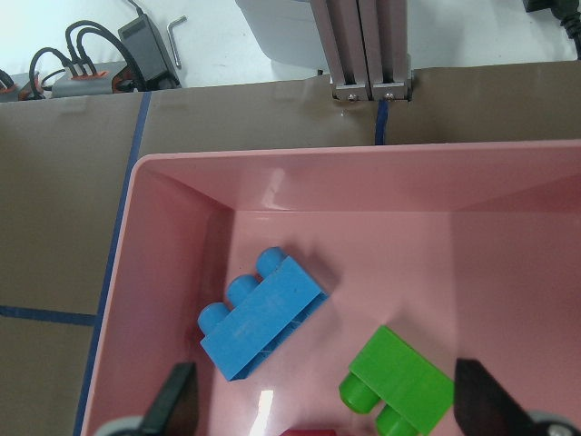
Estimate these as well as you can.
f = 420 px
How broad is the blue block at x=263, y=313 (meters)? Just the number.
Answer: 0.060
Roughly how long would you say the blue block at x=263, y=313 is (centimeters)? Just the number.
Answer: 9.5
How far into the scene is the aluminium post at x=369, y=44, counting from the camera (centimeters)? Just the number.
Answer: 30.7
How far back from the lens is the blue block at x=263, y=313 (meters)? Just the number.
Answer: 0.311
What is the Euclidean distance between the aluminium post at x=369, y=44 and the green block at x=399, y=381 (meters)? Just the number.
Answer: 0.235
